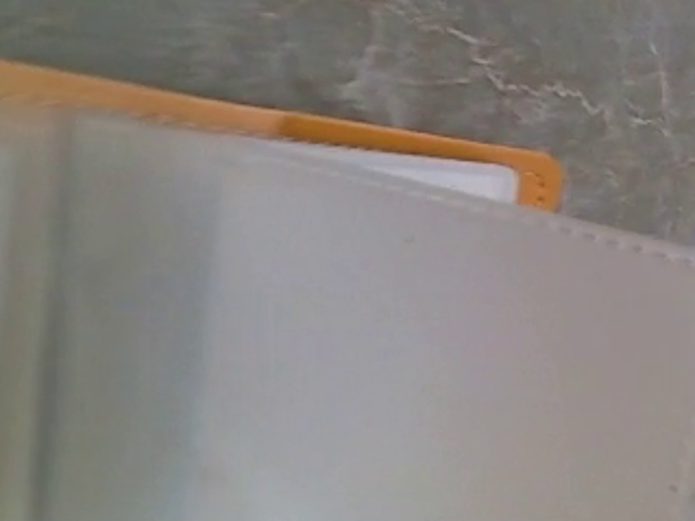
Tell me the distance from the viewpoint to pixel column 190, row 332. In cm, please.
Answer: 10.3
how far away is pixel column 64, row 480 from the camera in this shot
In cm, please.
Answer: 10.0
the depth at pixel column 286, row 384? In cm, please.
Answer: 10.3
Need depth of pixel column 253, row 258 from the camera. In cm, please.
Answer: 10.3
